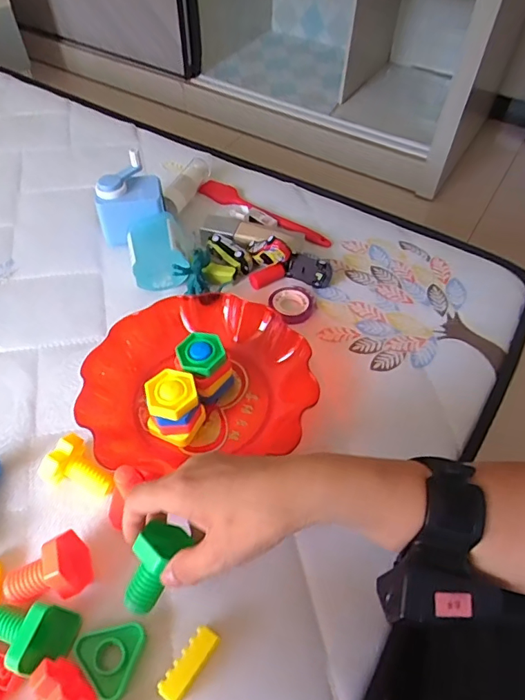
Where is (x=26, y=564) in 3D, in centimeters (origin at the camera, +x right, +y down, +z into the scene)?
(-18.1, 16.4, 37.3)

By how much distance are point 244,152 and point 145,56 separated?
1.296 ft

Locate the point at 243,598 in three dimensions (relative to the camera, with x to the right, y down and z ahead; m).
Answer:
(-0.014, 0.184, 0.361)

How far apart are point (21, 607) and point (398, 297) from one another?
453 millimetres

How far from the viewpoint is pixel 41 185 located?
0.663 metres

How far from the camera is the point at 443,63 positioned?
1394 millimetres

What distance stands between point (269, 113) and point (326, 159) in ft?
0.679

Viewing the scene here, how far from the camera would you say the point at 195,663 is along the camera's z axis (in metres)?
0.325

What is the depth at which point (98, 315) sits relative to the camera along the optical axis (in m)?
0.527

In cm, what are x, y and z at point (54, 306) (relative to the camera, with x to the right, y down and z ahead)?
(-22.8, -4.7, 53.5)

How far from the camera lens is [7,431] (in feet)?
1.441

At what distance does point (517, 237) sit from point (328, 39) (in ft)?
2.906

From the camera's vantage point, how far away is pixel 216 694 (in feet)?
1.086

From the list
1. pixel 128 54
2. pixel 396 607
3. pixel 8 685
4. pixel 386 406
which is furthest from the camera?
pixel 128 54

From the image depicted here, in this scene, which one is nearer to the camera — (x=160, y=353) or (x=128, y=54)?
(x=160, y=353)

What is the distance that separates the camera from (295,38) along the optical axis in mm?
1604

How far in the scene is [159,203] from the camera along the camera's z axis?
0.564 metres

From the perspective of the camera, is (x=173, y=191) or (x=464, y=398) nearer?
(x=464, y=398)

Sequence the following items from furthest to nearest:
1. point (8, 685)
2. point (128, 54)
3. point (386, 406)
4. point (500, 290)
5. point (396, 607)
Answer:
1. point (128, 54)
2. point (500, 290)
3. point (386, 406)
4. point (8, 685)
5. point (396, 607)

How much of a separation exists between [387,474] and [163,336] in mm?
279

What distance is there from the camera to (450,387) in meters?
0.484

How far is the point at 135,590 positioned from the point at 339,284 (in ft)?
1.239

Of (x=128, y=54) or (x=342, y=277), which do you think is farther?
(x=128, y=54)
